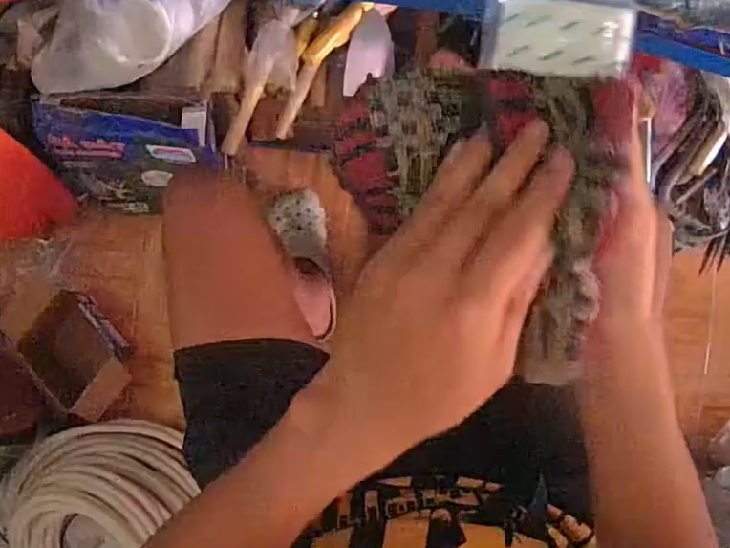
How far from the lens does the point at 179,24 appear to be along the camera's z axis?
2.394 ft

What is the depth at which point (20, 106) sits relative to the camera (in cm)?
78.6

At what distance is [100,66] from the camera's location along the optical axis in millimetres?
780

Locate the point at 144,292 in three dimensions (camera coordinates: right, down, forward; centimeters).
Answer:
(-43.0, 3.7, 109.4)

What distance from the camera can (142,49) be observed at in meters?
0.735

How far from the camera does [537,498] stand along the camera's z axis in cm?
45.4

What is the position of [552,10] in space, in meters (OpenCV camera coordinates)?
(0.093, -0.134, 0.268)

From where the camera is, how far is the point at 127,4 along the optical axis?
2.251ft

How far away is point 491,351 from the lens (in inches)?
9.79

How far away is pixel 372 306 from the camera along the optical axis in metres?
0.259

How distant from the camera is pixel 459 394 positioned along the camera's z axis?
256 millimetres

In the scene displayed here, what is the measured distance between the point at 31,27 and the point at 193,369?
1.967ft

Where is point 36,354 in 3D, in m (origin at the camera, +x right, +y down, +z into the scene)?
(-0.625, 0.151, 0.985)
